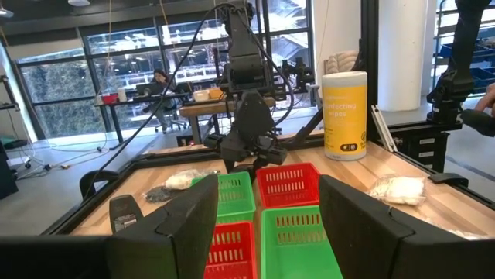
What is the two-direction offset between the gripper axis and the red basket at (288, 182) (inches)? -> Right: 2.7 inches, down: 7.9 inches.
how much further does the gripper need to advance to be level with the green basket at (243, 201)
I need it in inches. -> ~12.8 inches.
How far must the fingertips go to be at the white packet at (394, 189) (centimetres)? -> ~44.4 centimetres.
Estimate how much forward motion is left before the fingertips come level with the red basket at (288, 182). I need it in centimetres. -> ~36.4 centimetres.
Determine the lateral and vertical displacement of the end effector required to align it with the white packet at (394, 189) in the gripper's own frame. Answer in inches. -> Right: 10.2 inches, down: 7.3 inches.
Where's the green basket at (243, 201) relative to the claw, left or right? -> Left.
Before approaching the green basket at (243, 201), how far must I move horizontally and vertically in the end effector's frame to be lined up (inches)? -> Left: 0.9 inches, down: 8.7 inches.
